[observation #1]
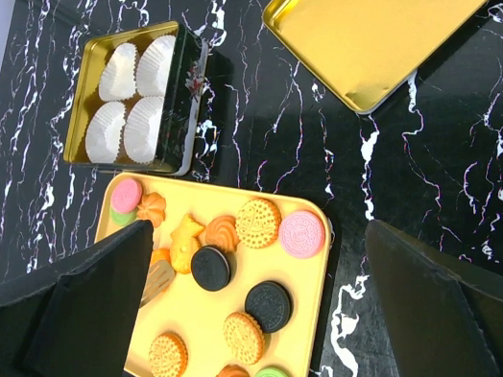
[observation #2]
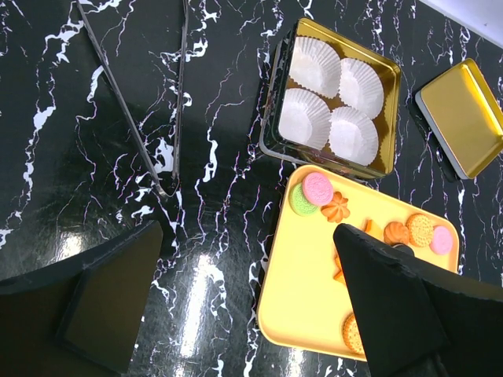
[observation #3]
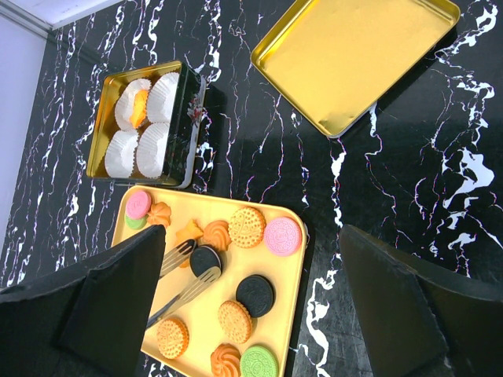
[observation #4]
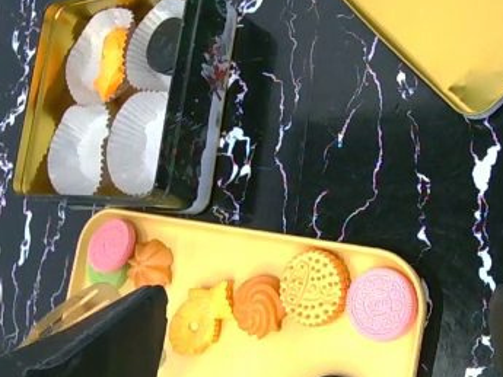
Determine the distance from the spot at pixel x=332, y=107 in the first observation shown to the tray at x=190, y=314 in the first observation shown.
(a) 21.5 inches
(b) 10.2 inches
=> (b) 10.2 inches
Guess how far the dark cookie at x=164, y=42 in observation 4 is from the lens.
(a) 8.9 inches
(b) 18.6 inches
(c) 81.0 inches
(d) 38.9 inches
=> (b) 18.6 inches
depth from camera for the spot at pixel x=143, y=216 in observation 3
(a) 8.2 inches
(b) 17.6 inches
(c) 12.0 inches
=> (b) 17.6 inches
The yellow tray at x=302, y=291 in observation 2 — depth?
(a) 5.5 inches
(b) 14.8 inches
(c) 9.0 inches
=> (b) 14.8 inches
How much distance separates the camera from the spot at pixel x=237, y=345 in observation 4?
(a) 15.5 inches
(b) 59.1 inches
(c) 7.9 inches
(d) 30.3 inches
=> (a) 15.5 inches
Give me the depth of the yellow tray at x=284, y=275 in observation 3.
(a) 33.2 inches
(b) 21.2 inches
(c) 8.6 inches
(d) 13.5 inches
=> (d) 13.5 inches
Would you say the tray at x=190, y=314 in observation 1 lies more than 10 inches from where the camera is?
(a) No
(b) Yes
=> (b) Yes
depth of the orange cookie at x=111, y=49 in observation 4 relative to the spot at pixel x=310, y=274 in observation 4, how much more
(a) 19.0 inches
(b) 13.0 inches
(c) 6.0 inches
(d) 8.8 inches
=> (c) 6.0 inches
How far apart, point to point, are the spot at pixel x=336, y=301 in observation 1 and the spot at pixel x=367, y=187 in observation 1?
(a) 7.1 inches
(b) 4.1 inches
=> (b) 4.1 inches
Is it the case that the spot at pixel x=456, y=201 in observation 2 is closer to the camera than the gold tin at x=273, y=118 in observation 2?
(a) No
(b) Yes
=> (a) No
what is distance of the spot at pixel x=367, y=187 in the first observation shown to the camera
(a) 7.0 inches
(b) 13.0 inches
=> (b) 13.0 inches
